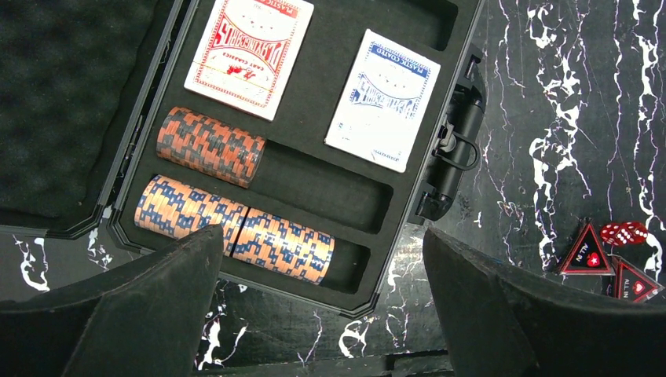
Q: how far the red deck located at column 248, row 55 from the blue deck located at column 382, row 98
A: 4.0 in
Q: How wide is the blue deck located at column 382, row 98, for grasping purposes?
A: 2.6 in
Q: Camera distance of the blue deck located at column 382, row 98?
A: 10.1 in
